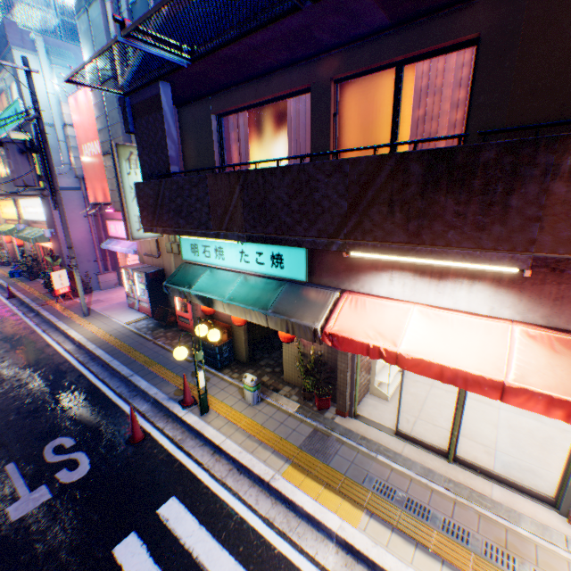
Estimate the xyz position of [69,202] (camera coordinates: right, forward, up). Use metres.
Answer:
(-11.62, 15.33, 4.48)

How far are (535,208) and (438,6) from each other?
3.11m

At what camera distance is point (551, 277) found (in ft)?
11.8

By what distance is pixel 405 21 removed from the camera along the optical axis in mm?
4023

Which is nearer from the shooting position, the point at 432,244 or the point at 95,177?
the point at 432,244

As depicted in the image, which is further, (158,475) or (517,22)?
(158,475)

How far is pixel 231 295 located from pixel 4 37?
57.9ft

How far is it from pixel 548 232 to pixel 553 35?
2479 mm

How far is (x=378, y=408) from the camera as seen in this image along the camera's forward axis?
6.96m

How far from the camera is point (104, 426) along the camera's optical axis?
22.5 feet

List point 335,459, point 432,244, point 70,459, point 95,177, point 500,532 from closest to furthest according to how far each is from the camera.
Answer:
1. point 432,244
2. point 500,532
3. point 335,459
4. point 70,459
5. point 95,177

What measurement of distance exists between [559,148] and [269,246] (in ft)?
15.2

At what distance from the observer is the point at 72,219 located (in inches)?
613

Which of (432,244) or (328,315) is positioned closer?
(432,244)

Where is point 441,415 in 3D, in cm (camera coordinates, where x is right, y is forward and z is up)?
(365, 669, -304)

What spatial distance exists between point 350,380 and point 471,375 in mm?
3053

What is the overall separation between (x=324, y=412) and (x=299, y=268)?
361cm

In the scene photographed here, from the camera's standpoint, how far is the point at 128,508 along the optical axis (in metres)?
5.01

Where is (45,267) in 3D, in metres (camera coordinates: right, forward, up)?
(-16.74, 19.88, 1.27)

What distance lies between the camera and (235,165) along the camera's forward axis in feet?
16.3

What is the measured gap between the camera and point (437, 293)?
4.44 meters

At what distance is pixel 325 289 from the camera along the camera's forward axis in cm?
562

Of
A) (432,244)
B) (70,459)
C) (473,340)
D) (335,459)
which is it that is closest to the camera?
(432,244)
